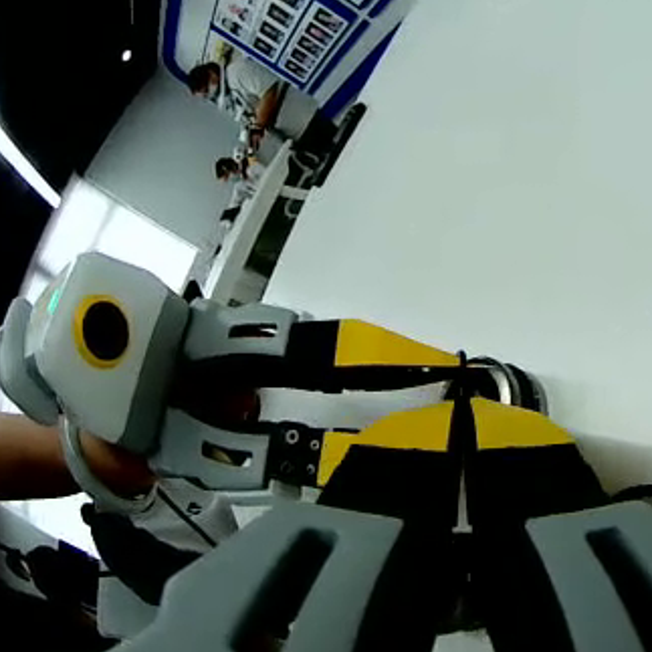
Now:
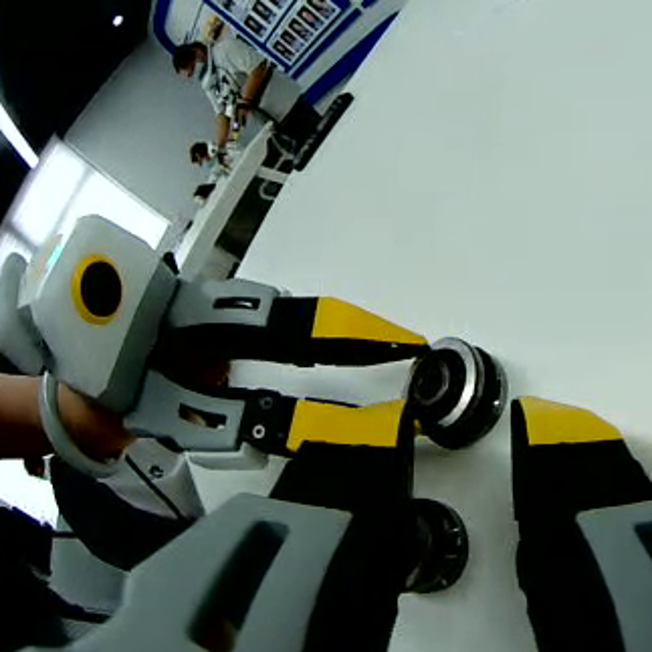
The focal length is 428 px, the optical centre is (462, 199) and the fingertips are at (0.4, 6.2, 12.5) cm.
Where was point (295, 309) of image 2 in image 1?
[316, 335]
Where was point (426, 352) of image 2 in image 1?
[458, 373]
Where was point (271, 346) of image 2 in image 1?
[293, 375]
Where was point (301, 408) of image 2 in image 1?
[330, 440]
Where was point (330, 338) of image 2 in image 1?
[354, 365]
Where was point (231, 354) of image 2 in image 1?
[255, 383]
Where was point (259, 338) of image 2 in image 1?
[279, 367]
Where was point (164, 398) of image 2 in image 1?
[186, 436]
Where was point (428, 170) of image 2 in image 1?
[446, 173]
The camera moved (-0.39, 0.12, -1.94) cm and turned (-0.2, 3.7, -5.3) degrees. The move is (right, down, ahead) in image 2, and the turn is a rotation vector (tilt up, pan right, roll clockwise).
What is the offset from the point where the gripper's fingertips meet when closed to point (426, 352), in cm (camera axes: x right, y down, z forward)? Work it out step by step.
Same point in image 1: (458, 373)
Lens distortion: too large to triangulate
Estimated depth ≈ 16.3 cm
Right of the camera ≈ -1.4 cm
Down from the camera ≈ 6.1 cm
Offset = (right, down, depth) − fingertips = (-1.4, 6.1, 16.3) − (0.4, 6.2, 12.5) = (-1.8, -0.1, 3.8) cm
Between the fingers? no
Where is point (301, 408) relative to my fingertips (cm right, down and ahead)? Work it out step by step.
Same point in image 1: (330, 440)
Lens distortion: too large to triangulate
Estimated depth ≈ 13.4 cm
Right of the camera ≈ -5.8 cm
Down from the camera ≈ 7.6 cm
Offset = (right, down, depth) − fingertips = (-5.8, 7.6, 13.4) − (0.4, 6.2, 12.5) = (-6.2, 1.4, 0.9) cm
Between the fingers? no
